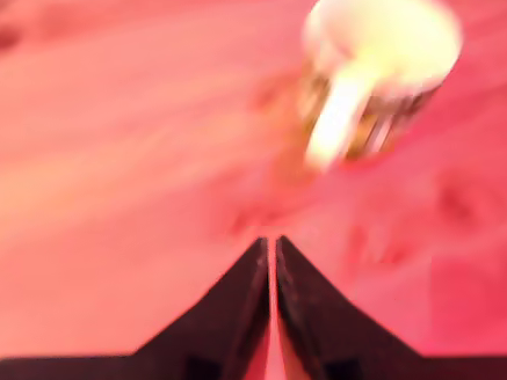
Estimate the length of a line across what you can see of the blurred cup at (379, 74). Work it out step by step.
Physical size ≈ 7.5 cm
Edge pixels: (304, 71), (446, 78)
Apparent size = √((446 - 304)² + (78 - 71)²) = 142 px
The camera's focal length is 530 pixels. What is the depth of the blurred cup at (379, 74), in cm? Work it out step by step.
Depth = focal length × physical size / apparent size = 530 × 7.5 / 142 = 28.0 cm
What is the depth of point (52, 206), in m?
0.300
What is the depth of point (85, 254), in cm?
28.5
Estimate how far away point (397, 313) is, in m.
0.279
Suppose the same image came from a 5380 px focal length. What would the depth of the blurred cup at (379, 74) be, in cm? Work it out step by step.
Depth = focal length × physical size / apparent size = 5380 × 7.5 / 142 = 284.2 cm
